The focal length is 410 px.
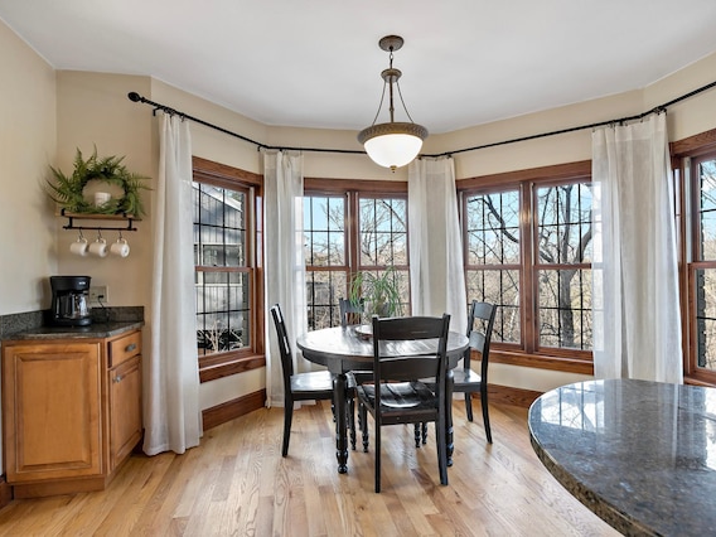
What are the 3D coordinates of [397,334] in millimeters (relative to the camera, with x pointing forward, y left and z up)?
(2242, -216, -361)

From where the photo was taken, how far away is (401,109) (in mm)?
3648

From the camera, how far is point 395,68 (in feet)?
9.60

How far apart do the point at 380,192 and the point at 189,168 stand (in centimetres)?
187

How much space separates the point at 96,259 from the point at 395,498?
98.3 inches

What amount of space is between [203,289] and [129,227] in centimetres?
82

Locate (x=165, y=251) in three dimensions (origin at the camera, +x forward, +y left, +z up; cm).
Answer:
(293, 138, 12)

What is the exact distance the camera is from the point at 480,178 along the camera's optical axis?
13.1 feet

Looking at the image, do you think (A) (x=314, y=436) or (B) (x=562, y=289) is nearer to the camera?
(A) (x=314, y=436)

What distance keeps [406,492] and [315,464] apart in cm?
66

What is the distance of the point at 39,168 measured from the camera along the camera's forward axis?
8.63 ft

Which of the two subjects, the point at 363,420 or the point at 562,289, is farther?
the point at 562,289

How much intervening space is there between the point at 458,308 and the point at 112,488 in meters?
3.01

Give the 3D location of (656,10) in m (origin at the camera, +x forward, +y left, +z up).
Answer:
(2.31, -1.66, 1.44)

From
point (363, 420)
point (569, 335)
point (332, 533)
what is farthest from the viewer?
point (569, 335)

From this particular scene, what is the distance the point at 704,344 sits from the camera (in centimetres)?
299

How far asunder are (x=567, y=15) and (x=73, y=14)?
278 cm

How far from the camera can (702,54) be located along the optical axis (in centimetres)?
280

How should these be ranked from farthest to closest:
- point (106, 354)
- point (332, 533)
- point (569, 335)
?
point (569, 335), point (106, 354), point (332, 533)

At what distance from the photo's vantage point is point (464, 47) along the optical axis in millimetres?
2659

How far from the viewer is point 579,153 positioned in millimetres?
3534

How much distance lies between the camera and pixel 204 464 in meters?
2.72

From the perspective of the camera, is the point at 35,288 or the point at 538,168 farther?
the point at 538,168
